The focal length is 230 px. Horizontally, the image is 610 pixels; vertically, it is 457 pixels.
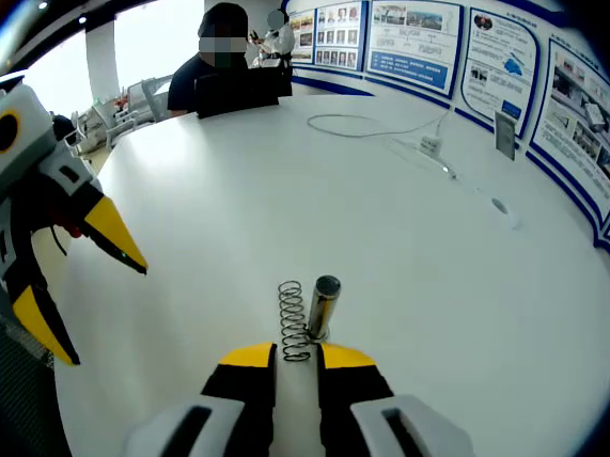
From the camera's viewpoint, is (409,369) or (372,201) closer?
(409,369)

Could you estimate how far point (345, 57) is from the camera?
2.333 meters

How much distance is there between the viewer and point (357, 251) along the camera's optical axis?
0.600 ft

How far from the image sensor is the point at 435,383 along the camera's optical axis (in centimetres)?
10.1

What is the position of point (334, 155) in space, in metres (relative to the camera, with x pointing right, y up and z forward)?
(0.044, 0.108, 0.318)

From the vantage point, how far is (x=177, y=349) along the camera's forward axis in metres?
0.112

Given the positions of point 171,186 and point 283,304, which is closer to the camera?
point 283,304

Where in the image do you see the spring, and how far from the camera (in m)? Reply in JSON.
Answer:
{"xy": [292, 318], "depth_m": 0.136}

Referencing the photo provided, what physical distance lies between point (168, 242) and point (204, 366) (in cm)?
11.9

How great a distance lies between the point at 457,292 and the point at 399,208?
0.111 m

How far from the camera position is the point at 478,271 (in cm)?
17.0

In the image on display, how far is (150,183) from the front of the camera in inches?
9.99

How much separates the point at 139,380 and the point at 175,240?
12.6 centimetres

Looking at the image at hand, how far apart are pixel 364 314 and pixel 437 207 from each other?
7.04 inches

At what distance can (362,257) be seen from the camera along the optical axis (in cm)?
17.8

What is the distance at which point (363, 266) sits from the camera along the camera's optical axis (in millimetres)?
172

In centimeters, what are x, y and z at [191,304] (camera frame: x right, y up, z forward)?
(-7.9, -5.3, 13.7)

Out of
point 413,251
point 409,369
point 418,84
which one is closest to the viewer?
point 409,369

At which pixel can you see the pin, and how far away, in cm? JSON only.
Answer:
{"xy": [323, 306], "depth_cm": 9.4}
